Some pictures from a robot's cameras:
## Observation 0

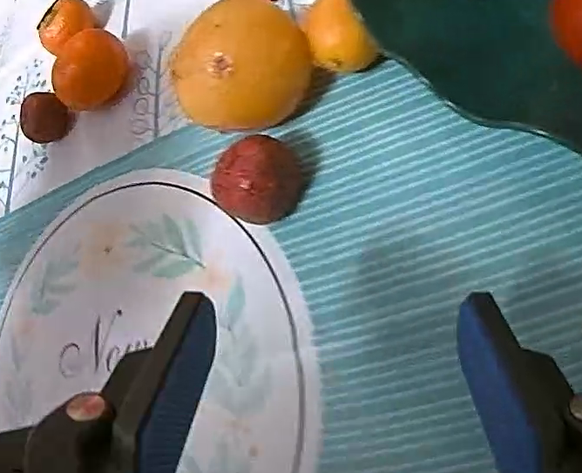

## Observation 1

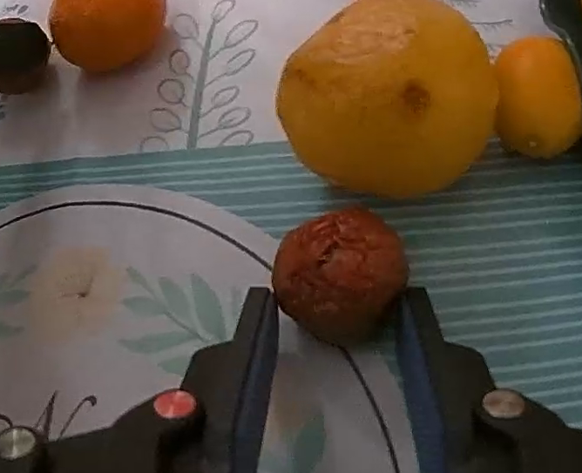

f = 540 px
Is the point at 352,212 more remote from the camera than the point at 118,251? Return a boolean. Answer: false
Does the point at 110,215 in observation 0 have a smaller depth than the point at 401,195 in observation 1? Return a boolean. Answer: false
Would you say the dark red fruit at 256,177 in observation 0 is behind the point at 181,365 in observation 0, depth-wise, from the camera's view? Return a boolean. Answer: true
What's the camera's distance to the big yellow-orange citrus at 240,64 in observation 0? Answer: 176 mm
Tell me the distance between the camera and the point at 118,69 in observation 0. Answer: 260 mm
